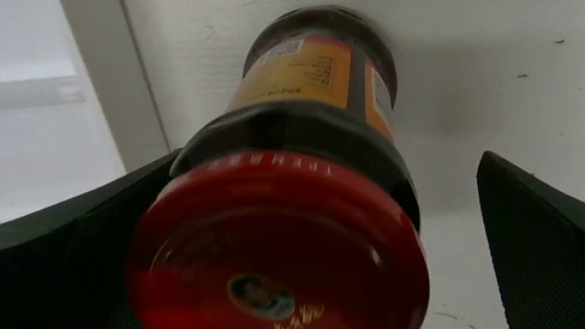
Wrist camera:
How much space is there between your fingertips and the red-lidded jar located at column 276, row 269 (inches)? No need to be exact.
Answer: 2
